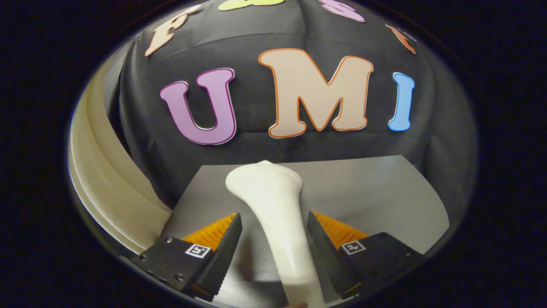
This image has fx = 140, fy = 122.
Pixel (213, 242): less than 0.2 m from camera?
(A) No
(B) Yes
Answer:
B
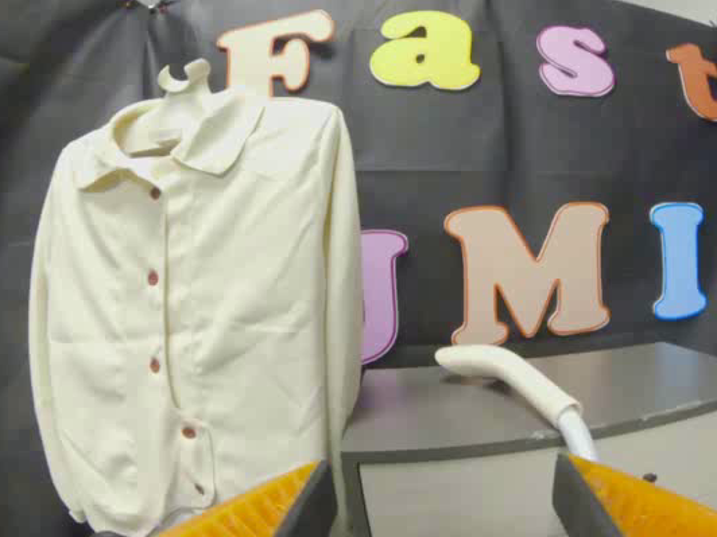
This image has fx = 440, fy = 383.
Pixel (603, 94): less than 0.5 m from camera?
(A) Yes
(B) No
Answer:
B
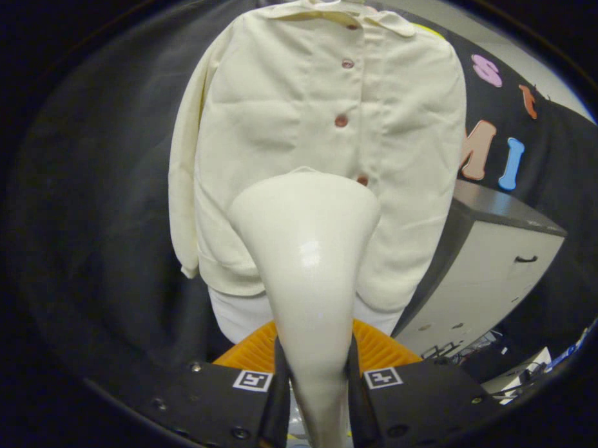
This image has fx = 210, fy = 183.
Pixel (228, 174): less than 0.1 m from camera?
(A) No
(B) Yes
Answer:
A
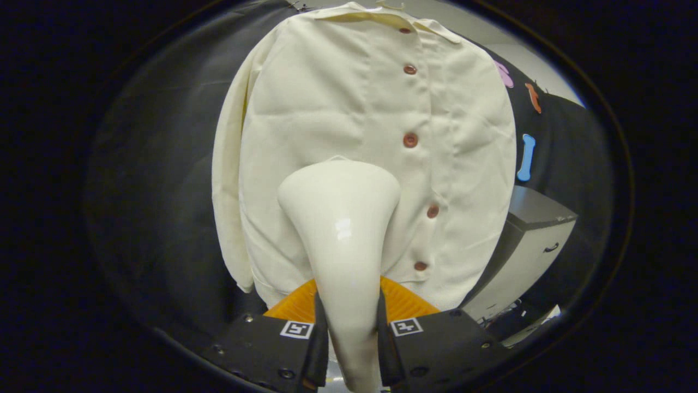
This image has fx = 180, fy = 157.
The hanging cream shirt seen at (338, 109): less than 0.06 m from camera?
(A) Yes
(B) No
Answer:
B
